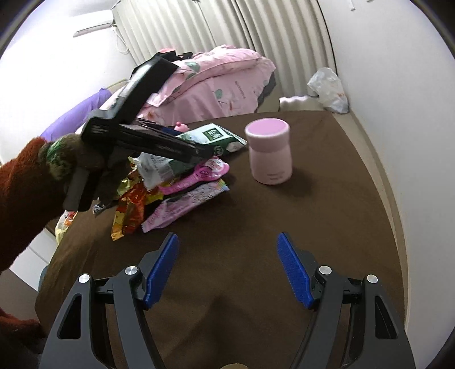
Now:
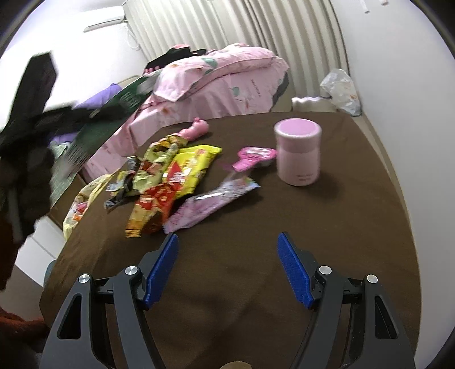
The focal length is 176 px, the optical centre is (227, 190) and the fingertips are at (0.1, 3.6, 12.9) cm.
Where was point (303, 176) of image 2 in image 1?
[274, 175]
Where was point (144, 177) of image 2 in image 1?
[124, 182]
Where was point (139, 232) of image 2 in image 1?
[122, 235]
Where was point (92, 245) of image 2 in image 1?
[81, 248]
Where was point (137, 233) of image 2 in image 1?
[120, 235]
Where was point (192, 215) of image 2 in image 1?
[166, 216]
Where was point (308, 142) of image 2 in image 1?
[277, 141]
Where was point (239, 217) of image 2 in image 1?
[211, 217]
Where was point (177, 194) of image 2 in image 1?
[155, 197]
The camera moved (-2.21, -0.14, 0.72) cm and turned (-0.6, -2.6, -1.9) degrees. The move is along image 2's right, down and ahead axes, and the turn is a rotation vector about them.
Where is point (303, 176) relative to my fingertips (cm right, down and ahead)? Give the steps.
Match in image 1: (274, 175)
Lens distortion: too large to triangulate
Depth by eye ~ 18.7 cm
Right of the camera ~ 8.6 cm
Down from the camera ~ -1.7 cm
Offset = (right, down, depth) - fingertips = (8.6, -1.7, 18.7) - (0.1, 3.6, 12.9) = (8.5, -5.3, 5.8) cm
Between the fingers? no
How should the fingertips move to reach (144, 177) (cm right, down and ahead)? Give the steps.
Match in image 1: (124, 182)
Lens distortion: too large to triangulate
Depth by eye ~ 23.8 cm
Right of the camera ~ -12.2 cm
Down from the camera ~ -1.9 cm
Offset = (right, down, depth) - fingertips = (-12.2, -1.9, 23.8) - (0.1, 3.6, 12.9) = (-12.3, -5.5, 10.9) cm
Between the fingers? no
